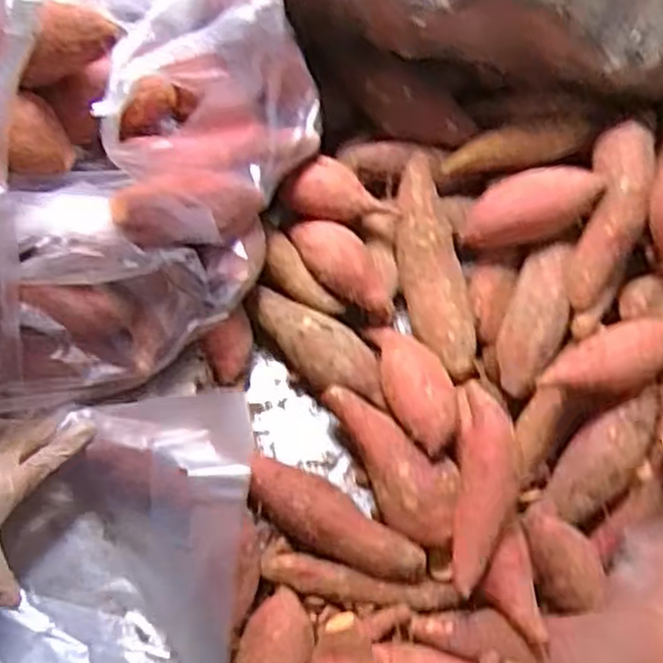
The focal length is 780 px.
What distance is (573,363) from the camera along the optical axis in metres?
0.62

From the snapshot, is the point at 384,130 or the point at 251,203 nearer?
the point at 251,203

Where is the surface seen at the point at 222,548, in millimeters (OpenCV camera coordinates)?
(-82, 164, 574)

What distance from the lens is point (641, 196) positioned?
0.65 meters

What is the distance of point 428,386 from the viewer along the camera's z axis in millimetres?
623

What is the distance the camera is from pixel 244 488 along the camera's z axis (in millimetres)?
578

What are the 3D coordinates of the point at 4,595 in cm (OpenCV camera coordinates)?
(-24.2, 19.6, 54.9)

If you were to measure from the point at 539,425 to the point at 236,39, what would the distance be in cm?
38.1

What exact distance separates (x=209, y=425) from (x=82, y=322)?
0.14m

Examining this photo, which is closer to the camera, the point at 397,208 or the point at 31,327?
the point at 31,327

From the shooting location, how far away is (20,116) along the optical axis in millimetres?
591

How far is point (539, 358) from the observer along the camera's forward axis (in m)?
0.66

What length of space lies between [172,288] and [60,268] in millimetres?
93

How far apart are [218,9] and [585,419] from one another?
426 mm

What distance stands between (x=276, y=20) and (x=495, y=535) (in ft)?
1.42

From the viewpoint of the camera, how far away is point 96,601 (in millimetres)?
606

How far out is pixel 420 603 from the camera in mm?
605

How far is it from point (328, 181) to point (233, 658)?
40.6 centimetres

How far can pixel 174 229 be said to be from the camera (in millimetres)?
597

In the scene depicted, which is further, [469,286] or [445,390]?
[469,286]

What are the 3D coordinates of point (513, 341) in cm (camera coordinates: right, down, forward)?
(14.8, 1.0, 65.9)
